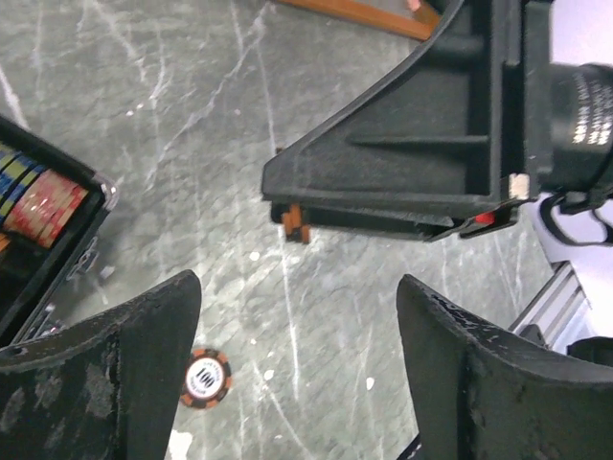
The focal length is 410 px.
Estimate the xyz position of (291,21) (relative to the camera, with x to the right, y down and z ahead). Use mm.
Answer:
(-16, -223, 441)

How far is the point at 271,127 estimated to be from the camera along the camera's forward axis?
38.9 centimetres

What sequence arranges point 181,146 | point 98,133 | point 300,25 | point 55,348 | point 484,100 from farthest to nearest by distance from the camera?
point 300,25 > point 181,146 > point 98,133 > point 484,100 > point 55,348

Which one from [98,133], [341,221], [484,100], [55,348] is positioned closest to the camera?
[55,348]

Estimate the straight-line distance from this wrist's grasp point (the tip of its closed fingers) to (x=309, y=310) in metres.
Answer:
0.22

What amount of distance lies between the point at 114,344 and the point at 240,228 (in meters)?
0.26

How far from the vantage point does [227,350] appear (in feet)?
1.02

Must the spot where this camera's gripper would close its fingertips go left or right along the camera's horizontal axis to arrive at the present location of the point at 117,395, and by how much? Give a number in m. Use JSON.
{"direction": "left", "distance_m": 0.037}

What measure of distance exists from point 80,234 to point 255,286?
138 mm

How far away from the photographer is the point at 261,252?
1.140 feet

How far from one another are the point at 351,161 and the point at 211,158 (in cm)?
21.9

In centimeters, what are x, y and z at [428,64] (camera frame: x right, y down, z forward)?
(4.5, -6.1, 15.2)

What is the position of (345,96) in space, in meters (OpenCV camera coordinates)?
(0.043, -0.149, 0.461)

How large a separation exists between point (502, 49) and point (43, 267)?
240 mm

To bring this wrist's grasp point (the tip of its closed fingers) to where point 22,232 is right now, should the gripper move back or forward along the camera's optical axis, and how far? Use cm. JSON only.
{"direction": "forward", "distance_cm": 7.7}

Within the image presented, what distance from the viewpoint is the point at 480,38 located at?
0.486ft

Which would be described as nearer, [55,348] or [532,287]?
[55,348]

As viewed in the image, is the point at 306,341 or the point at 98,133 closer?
the point at 98,133

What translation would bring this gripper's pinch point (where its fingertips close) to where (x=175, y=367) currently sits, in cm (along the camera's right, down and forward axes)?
(-3.6, 2.3, -2.6)

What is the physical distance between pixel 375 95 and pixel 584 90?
84mm

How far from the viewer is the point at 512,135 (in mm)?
149

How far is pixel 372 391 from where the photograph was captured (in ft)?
1.24

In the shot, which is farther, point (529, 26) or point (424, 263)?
point (424, 263)

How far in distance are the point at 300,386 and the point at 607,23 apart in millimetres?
599

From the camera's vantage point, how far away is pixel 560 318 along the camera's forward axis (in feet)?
2.00

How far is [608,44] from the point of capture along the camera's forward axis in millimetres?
538

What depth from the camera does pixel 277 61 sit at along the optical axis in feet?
1.36
